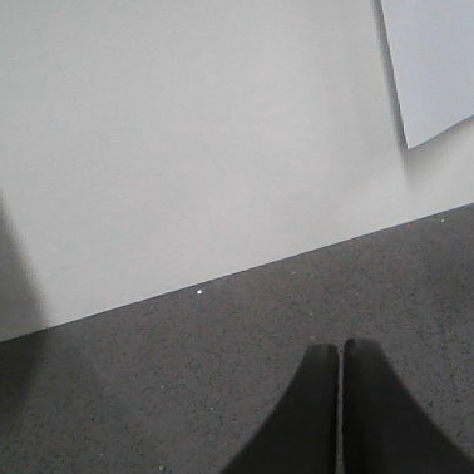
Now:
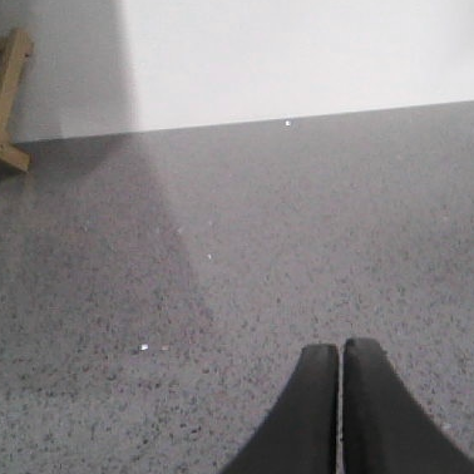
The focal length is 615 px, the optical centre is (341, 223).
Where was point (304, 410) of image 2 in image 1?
on the gripper
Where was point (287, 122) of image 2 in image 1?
[198, 287]
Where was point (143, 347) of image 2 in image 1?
out of view
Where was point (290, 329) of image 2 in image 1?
out of view
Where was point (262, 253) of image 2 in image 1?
out of view
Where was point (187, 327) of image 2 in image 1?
out of view
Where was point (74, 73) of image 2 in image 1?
out of view
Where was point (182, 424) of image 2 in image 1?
out of view
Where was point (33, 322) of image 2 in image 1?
out of view
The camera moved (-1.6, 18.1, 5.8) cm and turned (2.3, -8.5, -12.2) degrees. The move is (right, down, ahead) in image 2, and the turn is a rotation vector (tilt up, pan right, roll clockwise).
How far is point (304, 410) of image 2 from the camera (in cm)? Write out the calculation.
Match in image 1: it moves with the camera, so can't triangulate
Estimated depth ≈ 8.8 cm
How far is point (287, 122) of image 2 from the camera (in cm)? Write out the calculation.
Match in image 1: (198, 287)
Lens distortion: small
Without the rotation = (198, 287) rotated by (-2.3, 8.5, 12.2) degrees = (278, 289)
Parallax in y = 289 - 122 = 167 px
Pixels from centre = 289 - 223 = 66 px
Depth = (focal length * move down - pixels from centre * move ahead) / parallax = (615 * 18.1 - 66 * 5.8) / 167 = (11131.5 - 382.8) / 167 = 10748.7 / 167 = 64.4 cm
